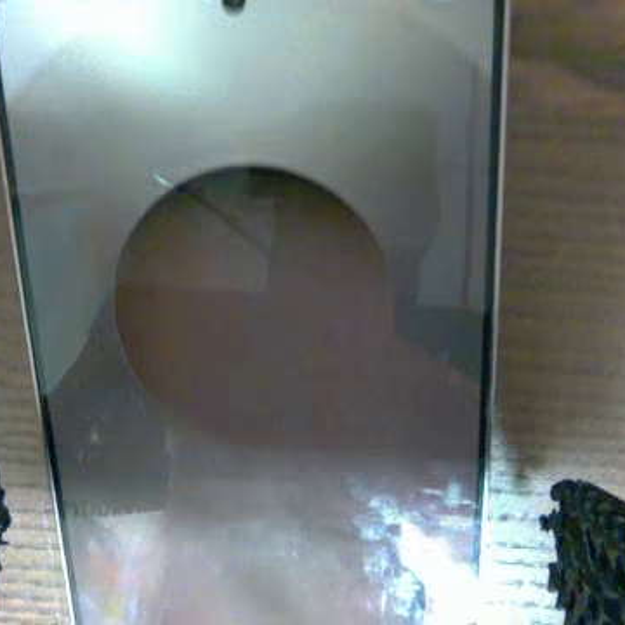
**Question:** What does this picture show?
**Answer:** A close view of a shiny, reflective rectangular object that looks like a phone, lying on a wood-grain surface with dark, rough-textured gripper tips at the edges.

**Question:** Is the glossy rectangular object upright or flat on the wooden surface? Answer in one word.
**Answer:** Flat

**Question:** The phone at column 249, row 313: how far in front of the fingers, along the direction the hand points, in centimeters?
**Answer:** 1.7 cm

**Question:** If I want the fingers aimed exactly at the phone at column 249, row 313, how do I shift them without going forward, in centimeters?
**Answer:** left 0.6 cm, up 2.9 cm

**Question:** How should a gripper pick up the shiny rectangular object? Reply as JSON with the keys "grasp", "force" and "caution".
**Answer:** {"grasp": "hold it by its two long side edges", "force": "gentle but firm", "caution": "avoid pressing on or scratching the glossy face"}

